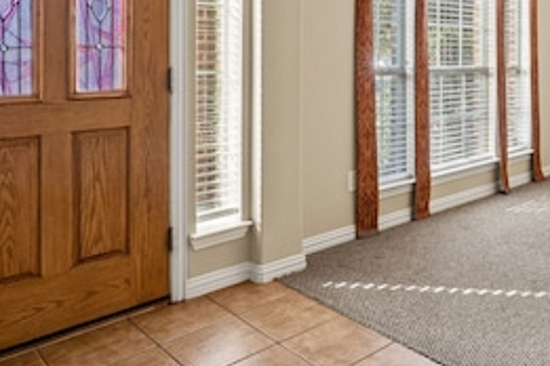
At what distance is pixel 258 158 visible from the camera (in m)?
3.18

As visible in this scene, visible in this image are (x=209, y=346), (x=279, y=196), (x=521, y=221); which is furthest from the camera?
(x=521, y=221)

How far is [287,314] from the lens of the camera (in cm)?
291

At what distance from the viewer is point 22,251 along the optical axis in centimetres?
270

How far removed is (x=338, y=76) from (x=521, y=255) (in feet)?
5.09

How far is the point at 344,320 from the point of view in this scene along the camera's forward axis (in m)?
2.79

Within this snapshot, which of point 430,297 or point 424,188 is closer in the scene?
point 430,297

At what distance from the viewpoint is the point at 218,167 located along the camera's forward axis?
320 centimetres

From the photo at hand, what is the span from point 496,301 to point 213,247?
1.42 m

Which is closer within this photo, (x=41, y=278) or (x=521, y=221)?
(x=41, y=278)

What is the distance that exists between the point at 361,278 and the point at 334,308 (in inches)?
14.1

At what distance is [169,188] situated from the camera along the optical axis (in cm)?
300

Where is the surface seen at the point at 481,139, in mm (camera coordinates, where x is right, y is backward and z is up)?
(1697, -4617, 338)

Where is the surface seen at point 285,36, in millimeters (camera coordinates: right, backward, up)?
(60, -3104, 778)

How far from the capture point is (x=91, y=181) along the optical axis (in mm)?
2801

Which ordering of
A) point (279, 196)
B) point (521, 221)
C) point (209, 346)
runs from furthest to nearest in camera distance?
point (521, 221)
point (279, 196)
point (209, 346)

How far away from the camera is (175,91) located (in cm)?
290

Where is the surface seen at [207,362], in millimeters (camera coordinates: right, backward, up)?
(-223, -2560, -676)

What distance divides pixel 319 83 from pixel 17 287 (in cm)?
178

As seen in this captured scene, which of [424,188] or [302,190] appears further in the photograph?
[424,188]

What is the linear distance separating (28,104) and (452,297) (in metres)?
2.04

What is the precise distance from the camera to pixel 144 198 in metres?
2.94

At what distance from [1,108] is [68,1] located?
49cm
